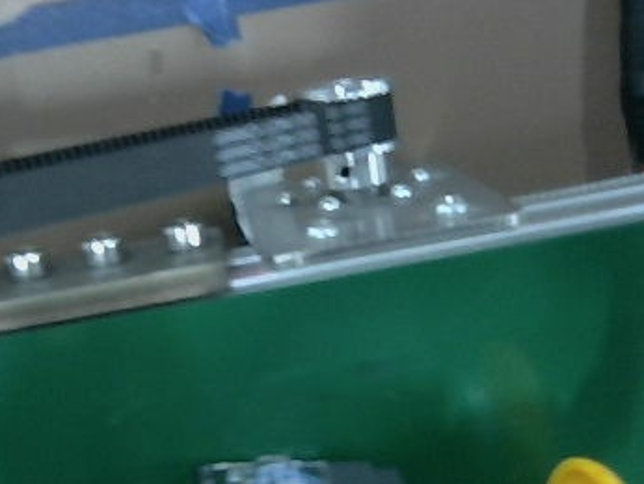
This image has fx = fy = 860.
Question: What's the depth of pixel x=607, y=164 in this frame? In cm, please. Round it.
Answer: 23cm

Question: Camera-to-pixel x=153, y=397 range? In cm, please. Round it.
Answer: 15cm

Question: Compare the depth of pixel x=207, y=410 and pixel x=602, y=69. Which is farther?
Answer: pixel x=602, y=69

